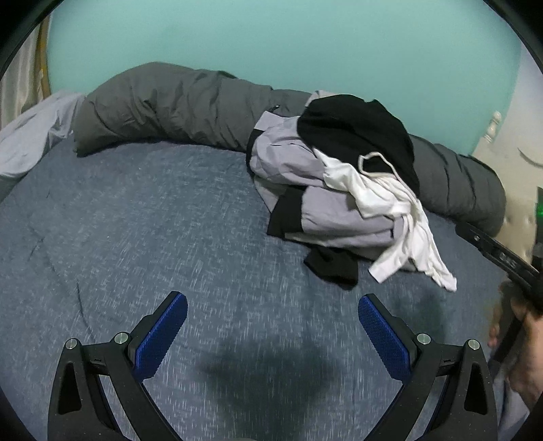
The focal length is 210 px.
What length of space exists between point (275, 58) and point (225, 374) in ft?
3.070

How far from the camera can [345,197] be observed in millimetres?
334

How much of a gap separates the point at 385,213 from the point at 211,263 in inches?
11.79

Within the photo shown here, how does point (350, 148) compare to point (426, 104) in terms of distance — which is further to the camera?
point (426, 104)

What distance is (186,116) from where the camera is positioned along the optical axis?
464 millimetres

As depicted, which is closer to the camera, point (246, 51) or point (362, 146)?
point (362, 146)

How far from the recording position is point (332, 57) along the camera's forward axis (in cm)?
57.7

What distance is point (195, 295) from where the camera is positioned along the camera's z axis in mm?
279

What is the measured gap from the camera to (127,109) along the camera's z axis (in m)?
0.400

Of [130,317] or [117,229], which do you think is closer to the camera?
[130,317]

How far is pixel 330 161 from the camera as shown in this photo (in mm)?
338

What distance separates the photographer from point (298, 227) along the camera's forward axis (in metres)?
0.349

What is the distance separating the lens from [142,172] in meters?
0.425

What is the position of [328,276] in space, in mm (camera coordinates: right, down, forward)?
(97, 83, 354)

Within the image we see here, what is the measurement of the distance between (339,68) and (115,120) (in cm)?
80.4

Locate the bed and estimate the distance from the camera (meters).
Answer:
[135, 210], 0.351 meters

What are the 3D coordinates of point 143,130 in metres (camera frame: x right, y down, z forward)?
(-0.370, -0.283, 0.462)

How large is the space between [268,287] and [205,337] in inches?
4.87
